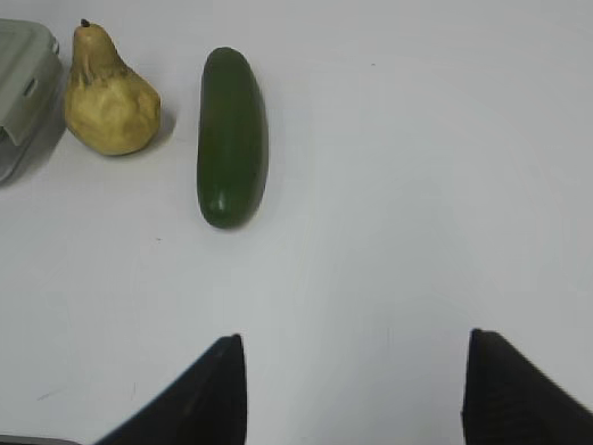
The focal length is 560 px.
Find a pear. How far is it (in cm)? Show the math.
Position in the image: (109, 96)
Edges: (66, 124), (131, 69)
Span in the image = √((131 − 66)² + (124 − 69)²) = 85 px
Real span ≈ 6.1 cm
Distance from the camera = focal length × real span ÷ span in the image = 560 × 6.1 ÷ 85 = 40.2 cm
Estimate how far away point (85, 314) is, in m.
0.360
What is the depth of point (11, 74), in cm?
39.6
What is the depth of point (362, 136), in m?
0.461
